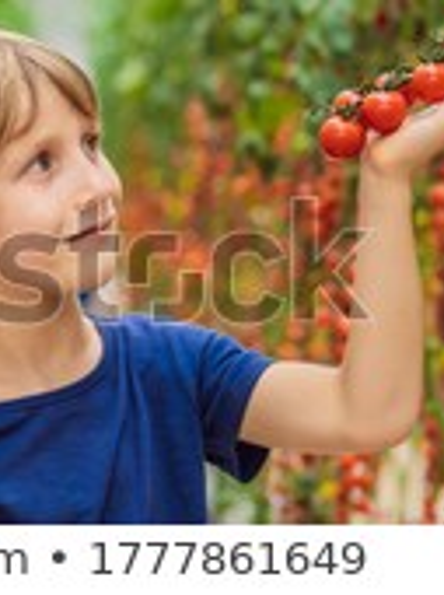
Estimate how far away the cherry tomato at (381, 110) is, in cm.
226.4
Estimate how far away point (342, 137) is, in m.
2.267
